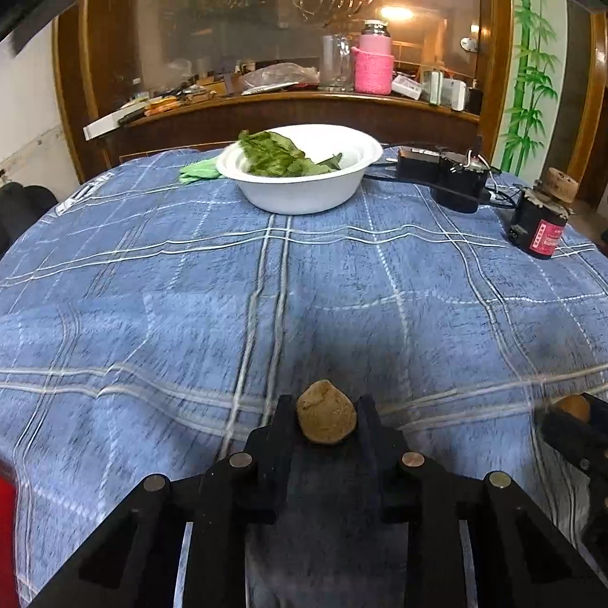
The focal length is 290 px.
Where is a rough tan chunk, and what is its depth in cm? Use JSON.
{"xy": [326, 414], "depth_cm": 11.0}
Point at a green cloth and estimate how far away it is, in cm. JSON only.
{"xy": [204, 170], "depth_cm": 30.8}
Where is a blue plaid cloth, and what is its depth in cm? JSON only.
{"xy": [144, 326], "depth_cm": 15.7}
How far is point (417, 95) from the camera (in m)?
0.430
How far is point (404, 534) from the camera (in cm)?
9.2
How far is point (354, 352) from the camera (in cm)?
14.7
